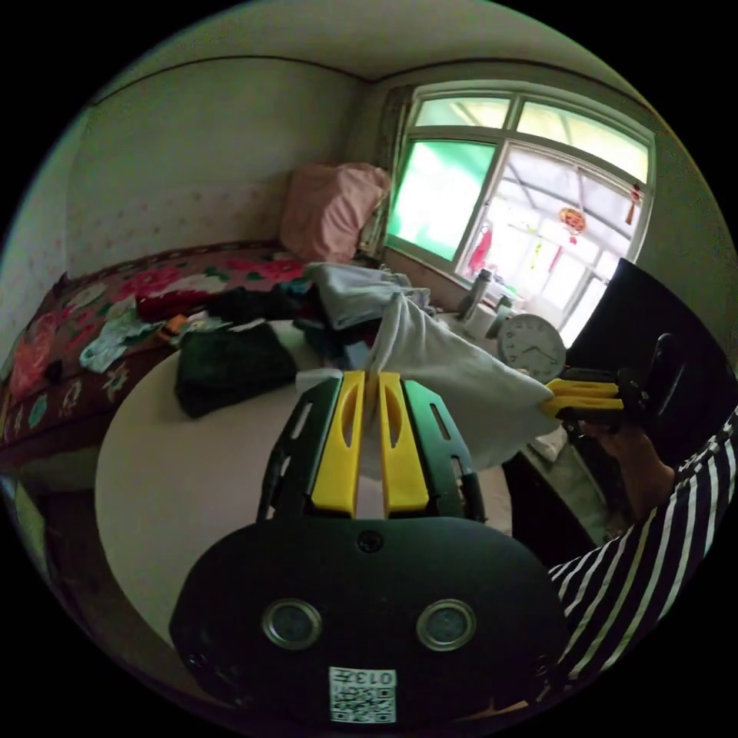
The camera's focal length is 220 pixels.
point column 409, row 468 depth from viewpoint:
7 centimeters
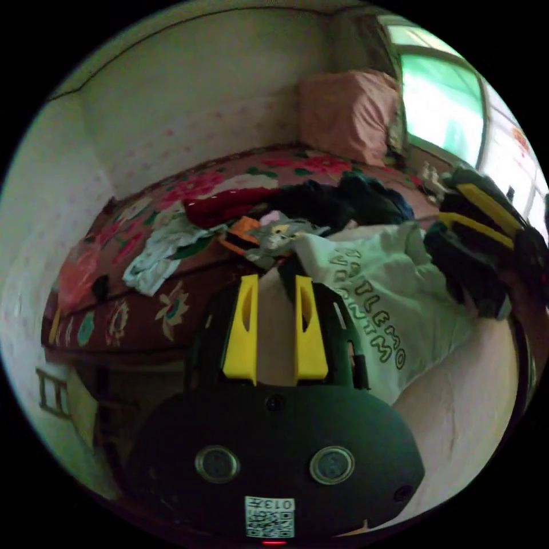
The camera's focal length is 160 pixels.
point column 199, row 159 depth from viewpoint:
132 centimeters
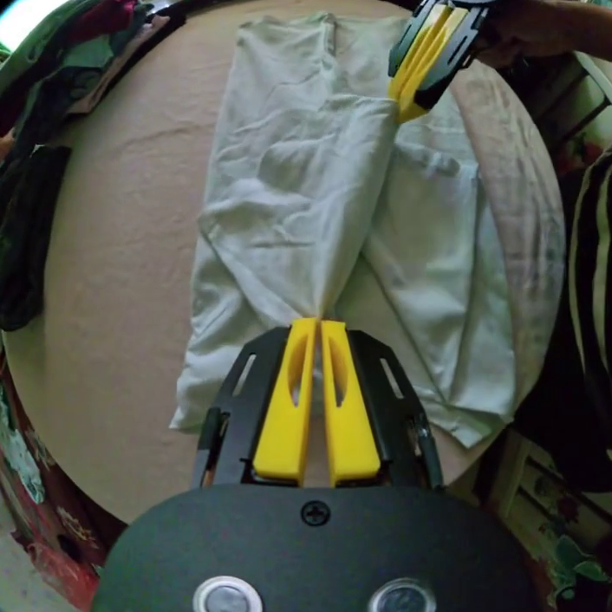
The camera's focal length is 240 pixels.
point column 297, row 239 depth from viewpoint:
19 centimeters
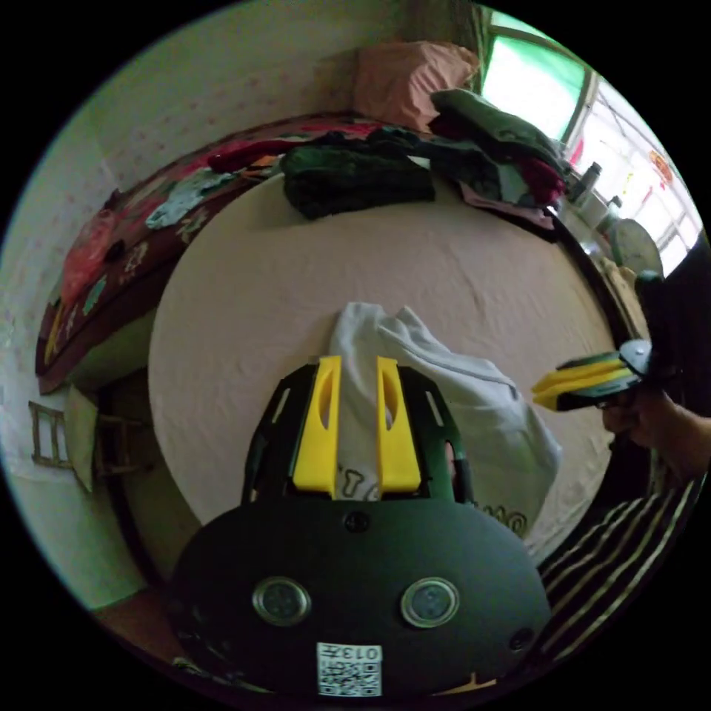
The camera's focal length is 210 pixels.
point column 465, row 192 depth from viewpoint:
34 centimeters
